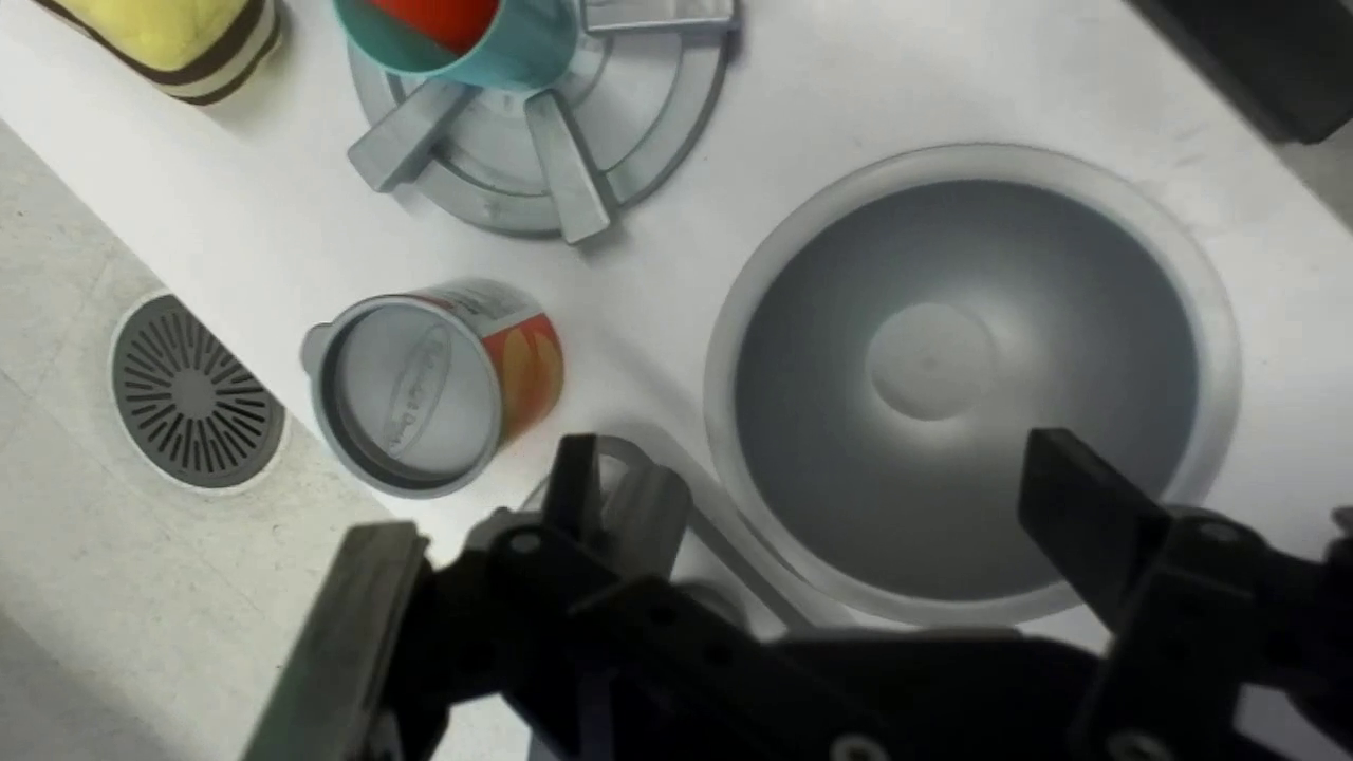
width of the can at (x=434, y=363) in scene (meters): 0.084
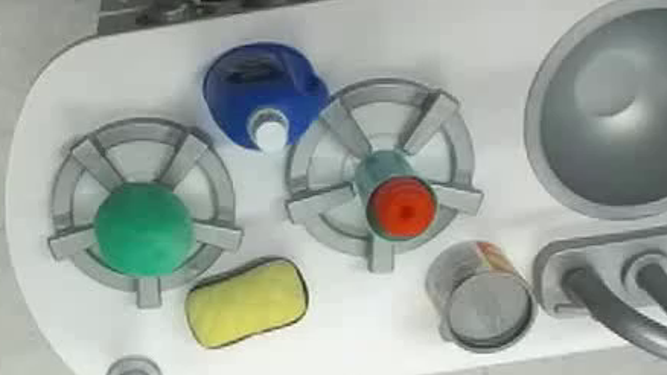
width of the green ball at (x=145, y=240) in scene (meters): 0.068
